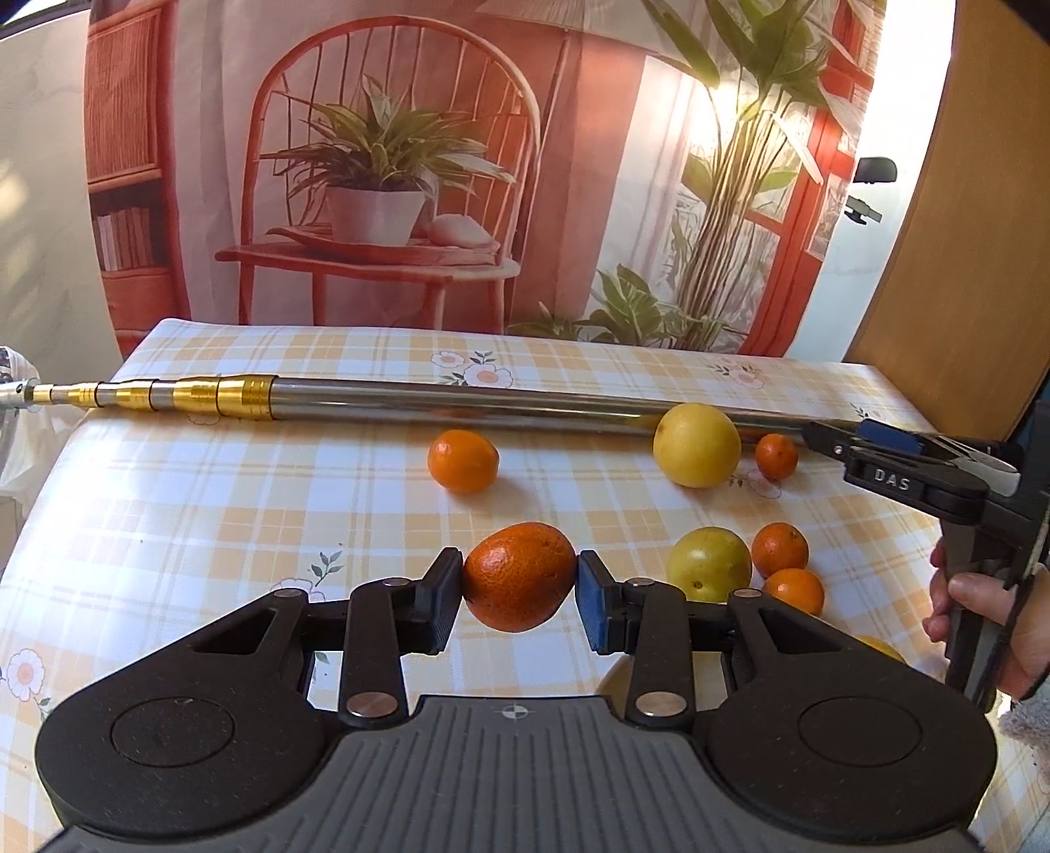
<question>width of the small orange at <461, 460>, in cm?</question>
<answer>4.0</answer>
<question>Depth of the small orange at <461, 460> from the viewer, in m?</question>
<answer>0.269</answer>
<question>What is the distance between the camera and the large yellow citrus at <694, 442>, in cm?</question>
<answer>29.0</answer>
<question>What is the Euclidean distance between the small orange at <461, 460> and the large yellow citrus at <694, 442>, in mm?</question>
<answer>142</answer>
